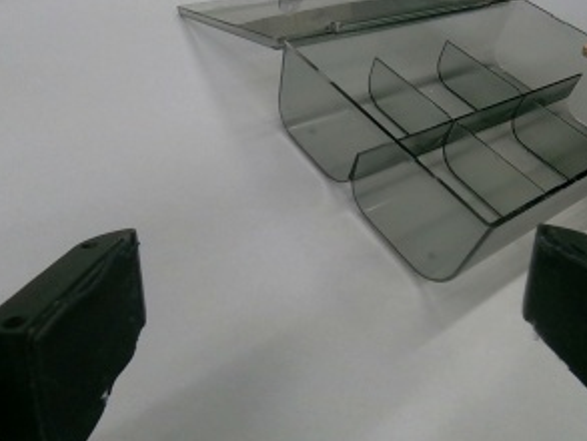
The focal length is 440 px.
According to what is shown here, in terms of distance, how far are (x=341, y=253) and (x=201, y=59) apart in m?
0.153

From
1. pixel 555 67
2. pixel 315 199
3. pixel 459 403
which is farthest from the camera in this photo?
pixel 555 67

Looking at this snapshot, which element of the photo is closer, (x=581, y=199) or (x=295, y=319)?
(x=295, y=319)

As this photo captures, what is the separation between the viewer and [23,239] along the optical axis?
16.2 cm

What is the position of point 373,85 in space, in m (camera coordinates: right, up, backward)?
(0.045, 0.076, -0.245)

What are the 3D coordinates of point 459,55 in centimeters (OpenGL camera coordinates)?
(10.0, 9.9, -26.1)

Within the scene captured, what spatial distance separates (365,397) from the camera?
5.65 inches

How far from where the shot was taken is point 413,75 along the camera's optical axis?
269 mm

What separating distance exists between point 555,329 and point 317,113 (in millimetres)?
138

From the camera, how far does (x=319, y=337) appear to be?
0.508ft

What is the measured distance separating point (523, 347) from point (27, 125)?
9.22 inches

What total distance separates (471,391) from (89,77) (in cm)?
23.3

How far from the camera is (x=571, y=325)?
3.02 inches

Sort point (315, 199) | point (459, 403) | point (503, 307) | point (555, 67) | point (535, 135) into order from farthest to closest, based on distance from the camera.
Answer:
point (555, 67)
point (535, 135)
point (315, 199)
point (503, 307)
point (459, 403)

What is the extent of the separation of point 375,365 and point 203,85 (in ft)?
0.569

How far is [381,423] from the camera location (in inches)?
5.47

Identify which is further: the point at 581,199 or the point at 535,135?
the point at 535,135

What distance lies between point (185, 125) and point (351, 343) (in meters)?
0.133

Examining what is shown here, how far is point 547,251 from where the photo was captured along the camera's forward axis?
0.265ft

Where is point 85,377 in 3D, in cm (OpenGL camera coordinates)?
(-3.4, -2.6, -7.0)

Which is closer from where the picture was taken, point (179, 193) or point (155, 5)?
point (179, 193)

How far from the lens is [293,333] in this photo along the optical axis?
0.154 meters

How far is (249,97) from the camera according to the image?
0.240m
